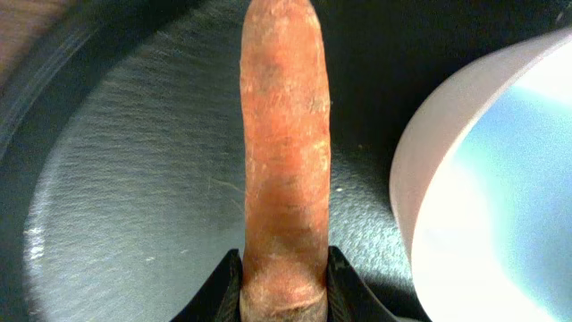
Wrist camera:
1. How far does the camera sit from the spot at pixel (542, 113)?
4.8in
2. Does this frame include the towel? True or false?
false
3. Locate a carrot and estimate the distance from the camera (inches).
(286, 134), 3.0in
